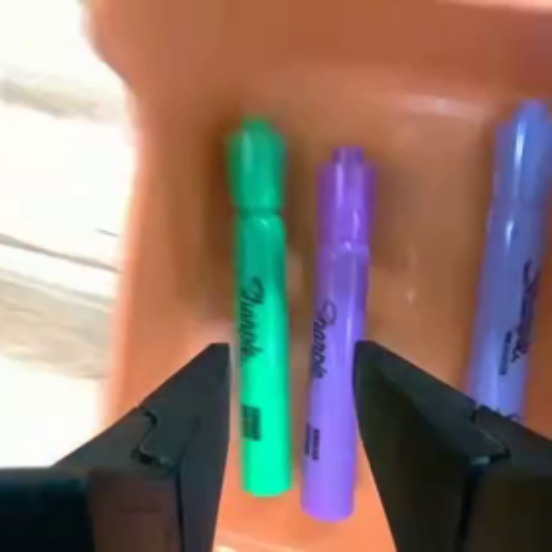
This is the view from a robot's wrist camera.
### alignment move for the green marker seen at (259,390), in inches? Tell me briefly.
Slide 0.3 in left and 1.3 in down.

